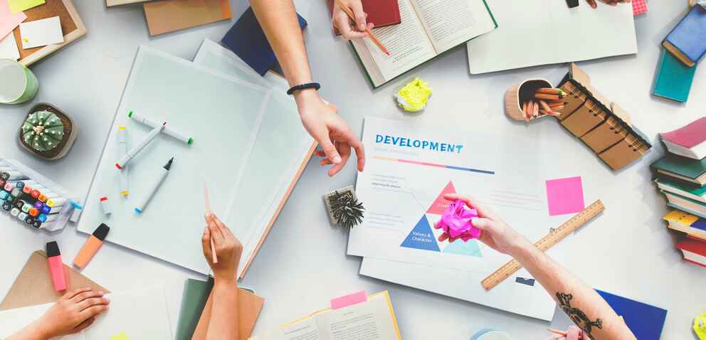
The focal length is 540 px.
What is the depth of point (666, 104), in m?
1.201
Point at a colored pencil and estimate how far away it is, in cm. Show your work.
Position in the image: (208, 215)
Edge pixels: (204, 183), (215, 262)
Span in pixels = √((215 - 204)² + (262 - 183)²) = 80 px
Actual span ≈ 15.8 cm
Depth = focal length · actual span / span in pixels = 540 · 15.8 / 80 = 106.7 cm
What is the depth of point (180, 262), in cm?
113.8
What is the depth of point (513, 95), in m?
1.141
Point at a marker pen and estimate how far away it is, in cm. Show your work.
Position in the image: (123, 152)
Edge pixels: (121, 125), (125, 196)
Span in pixels = √((125 - 121)² + (196 - 125)²) = 71 px
Actual span ≈ 15.0 cm
Depth = focal length · actual span / span in pixels = 540 · 15.0 / 71 = 114.1 cm
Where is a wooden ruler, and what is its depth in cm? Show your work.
Position in the image: (546, 242)
Edge pixels: (483, 287), (601, 204)
Span in pixels = √((601 - 483)² + (287 - 204)²) = 144 px
Actual span ≈ 31.2 cm
Depth = focal length · actual span / span in pixels = 540 · 31.2 / 144 = 117.0 cm
